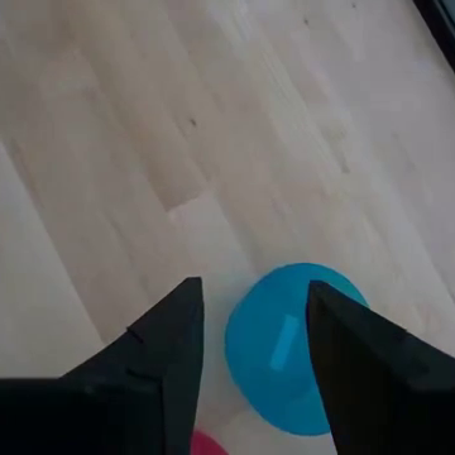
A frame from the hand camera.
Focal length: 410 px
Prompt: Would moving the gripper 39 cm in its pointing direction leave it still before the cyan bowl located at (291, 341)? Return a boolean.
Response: false

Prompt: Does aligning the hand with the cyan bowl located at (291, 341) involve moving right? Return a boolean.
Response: true

